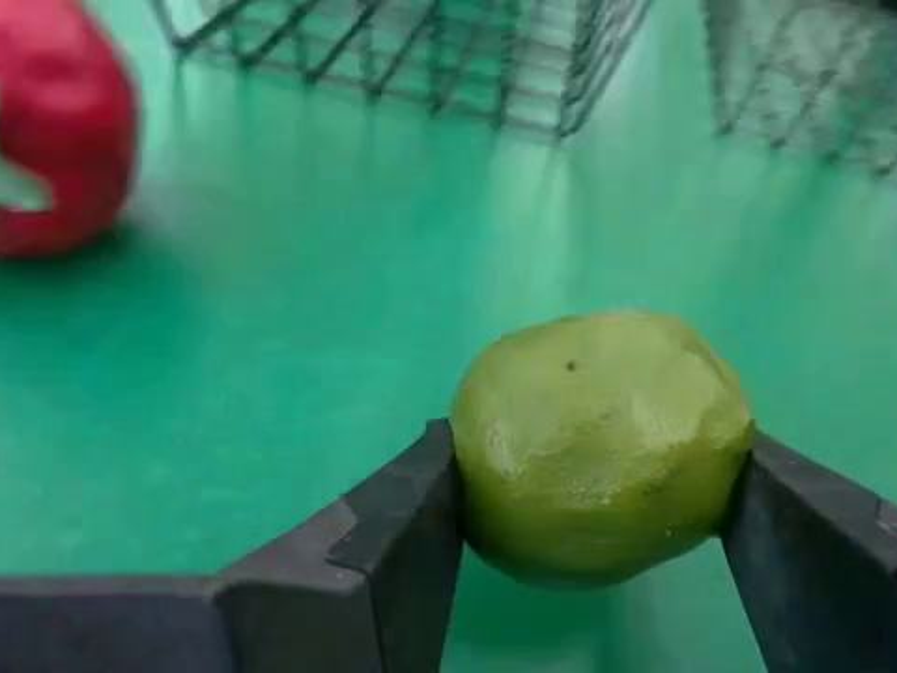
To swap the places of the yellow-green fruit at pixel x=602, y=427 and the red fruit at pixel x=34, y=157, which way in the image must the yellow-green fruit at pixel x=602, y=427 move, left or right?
left

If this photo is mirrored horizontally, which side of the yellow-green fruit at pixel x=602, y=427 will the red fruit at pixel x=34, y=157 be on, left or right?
right

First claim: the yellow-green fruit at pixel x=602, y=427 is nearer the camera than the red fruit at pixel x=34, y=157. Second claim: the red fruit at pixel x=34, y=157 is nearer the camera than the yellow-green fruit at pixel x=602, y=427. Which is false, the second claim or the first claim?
the second claim

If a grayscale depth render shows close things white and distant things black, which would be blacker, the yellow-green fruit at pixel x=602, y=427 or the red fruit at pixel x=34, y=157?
the red fruit

